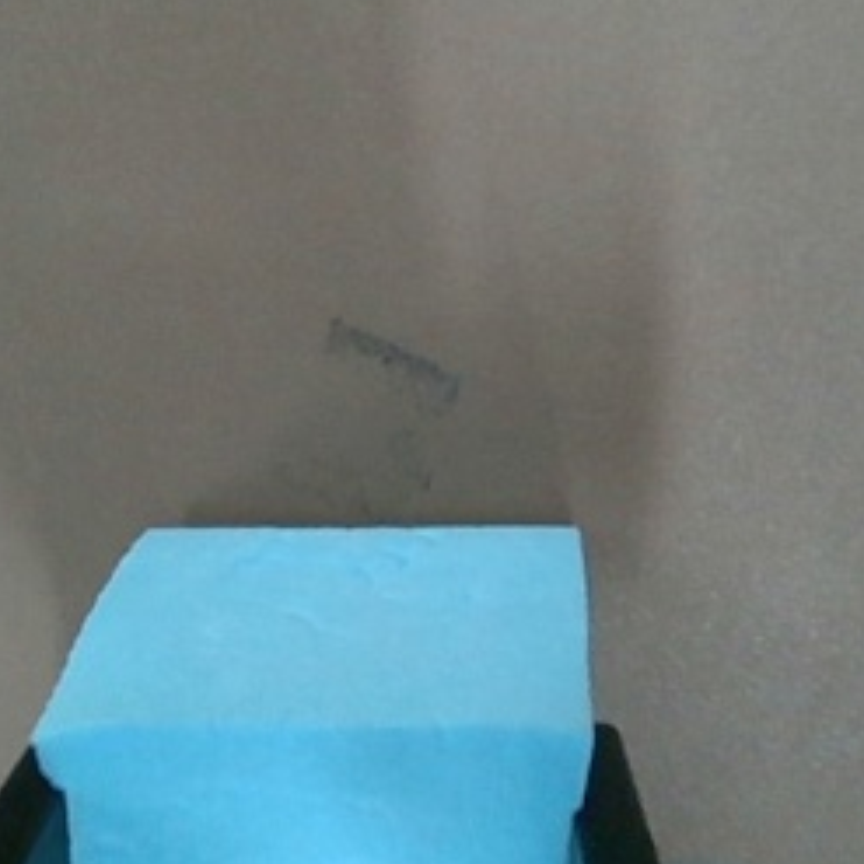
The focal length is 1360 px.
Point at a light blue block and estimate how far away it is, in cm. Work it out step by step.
Location: (313, 736)
Edges: (75, 841), (568, 841)
Apparent size = 568 − 75 = 493 px
True size ≈ 4.9 cm
Depth = focal length × true size ÷ apparent size = 1360 × 4.9 ÷ 493 = 13.5 cm
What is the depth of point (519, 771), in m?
0.132
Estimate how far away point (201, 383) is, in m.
0.192
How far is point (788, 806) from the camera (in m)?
0.192
